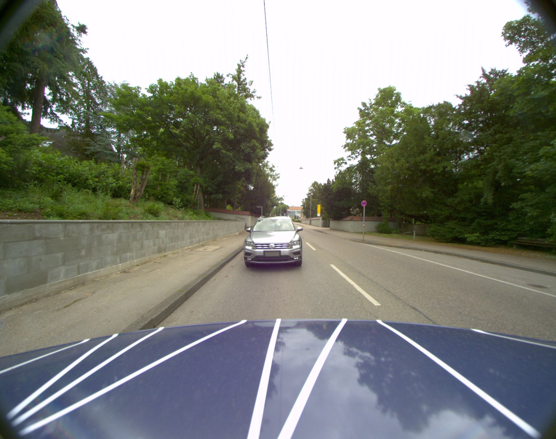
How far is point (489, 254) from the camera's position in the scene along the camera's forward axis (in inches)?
377

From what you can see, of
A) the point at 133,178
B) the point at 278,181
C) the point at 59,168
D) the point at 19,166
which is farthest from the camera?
the point at 278,181

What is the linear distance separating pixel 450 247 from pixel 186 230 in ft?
48.3

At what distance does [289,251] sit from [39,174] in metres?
8.74

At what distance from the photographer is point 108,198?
9.47 metres

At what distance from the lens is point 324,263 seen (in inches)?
280

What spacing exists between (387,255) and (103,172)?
1324 cm

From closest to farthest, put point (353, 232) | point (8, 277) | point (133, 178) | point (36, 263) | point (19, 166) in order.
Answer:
point (8, 277) < point (36, 263) < point (19, 166) < point (133, 178) < point (353, 232)

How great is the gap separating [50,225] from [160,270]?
2.56m

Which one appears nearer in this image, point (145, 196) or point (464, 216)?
point (145, 196)

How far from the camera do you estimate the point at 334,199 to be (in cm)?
2729

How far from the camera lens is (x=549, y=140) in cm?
846

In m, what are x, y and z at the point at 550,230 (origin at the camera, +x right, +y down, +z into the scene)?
(11.42, 0.39, 8.21)

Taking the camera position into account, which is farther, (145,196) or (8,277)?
(145,196)

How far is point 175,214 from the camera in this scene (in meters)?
11.7

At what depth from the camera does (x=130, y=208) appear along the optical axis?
8.68 m

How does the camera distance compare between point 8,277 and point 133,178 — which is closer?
point 8,277

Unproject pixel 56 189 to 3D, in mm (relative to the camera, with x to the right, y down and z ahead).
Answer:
(-6386, -922, 5610)

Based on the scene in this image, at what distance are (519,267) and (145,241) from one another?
12.7 meters

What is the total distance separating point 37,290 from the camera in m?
3.15

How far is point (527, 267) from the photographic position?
7.09 meters

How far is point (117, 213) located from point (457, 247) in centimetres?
1701

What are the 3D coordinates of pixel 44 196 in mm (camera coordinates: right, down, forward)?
(-6359, -679, 5281)
